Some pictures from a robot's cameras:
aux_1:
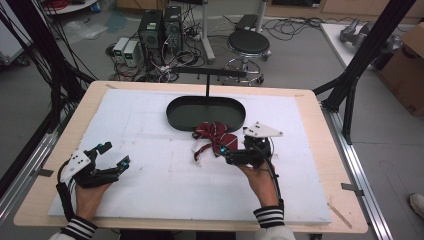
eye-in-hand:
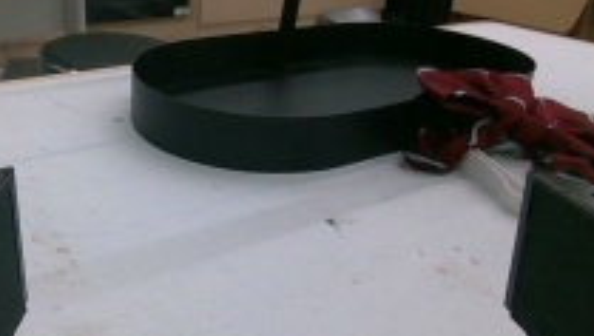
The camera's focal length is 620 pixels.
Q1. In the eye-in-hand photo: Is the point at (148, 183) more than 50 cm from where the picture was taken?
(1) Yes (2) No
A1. 2

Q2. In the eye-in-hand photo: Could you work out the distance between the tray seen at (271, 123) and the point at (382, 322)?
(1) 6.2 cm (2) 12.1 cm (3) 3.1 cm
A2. 2

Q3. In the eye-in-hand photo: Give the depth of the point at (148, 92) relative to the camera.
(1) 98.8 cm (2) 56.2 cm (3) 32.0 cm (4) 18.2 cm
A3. 3

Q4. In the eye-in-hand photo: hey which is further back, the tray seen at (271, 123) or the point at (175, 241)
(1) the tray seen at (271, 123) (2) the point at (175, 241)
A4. 1

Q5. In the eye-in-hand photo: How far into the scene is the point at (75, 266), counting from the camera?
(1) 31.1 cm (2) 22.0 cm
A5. 2

